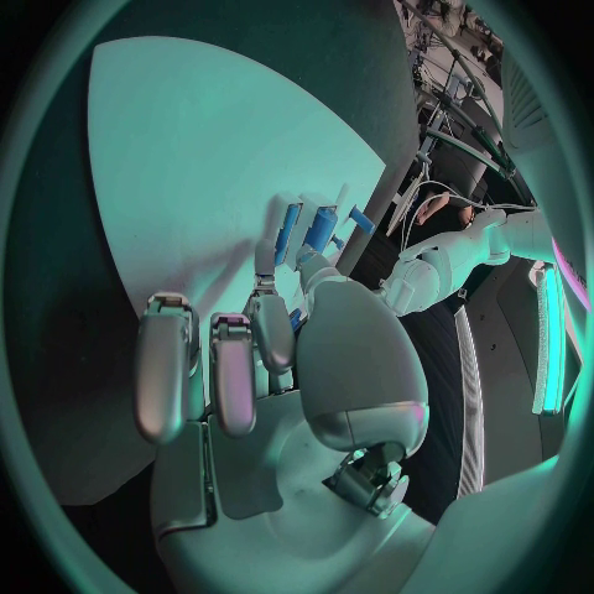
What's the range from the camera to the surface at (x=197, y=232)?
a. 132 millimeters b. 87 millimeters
b
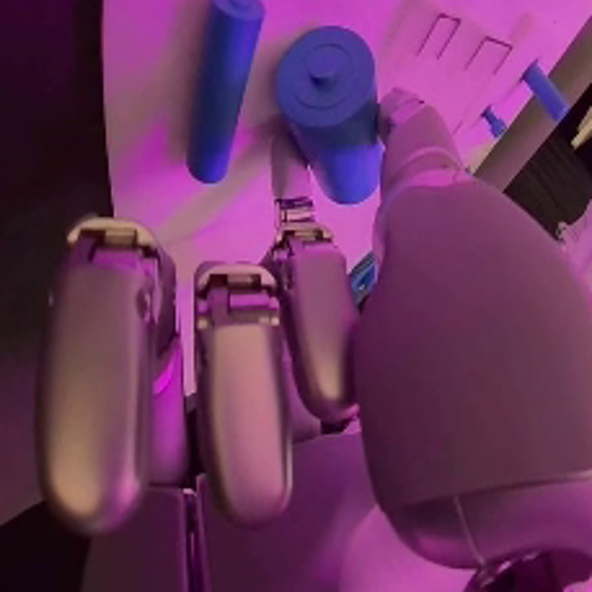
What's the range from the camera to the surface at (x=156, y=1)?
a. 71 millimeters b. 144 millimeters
a
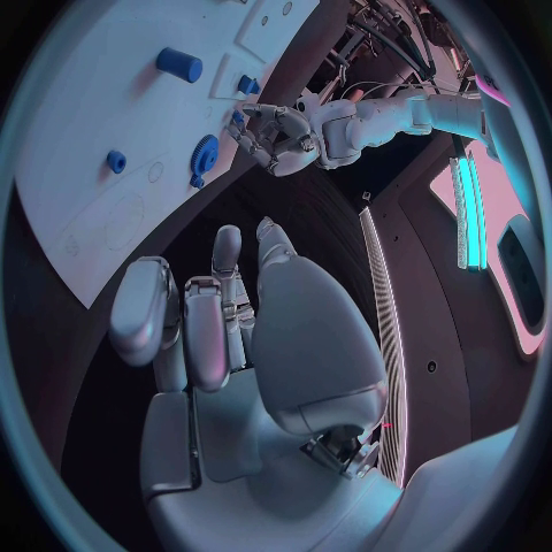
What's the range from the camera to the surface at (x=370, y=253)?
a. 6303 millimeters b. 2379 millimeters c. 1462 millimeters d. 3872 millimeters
b
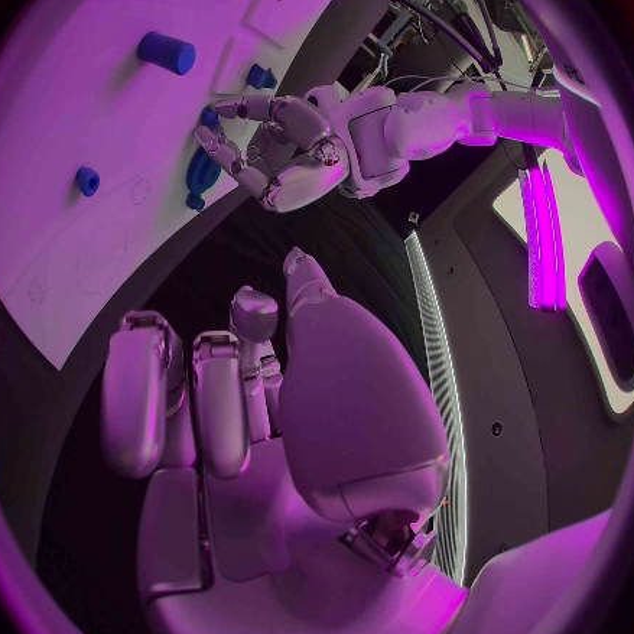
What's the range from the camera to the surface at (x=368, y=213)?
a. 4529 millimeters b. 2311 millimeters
b
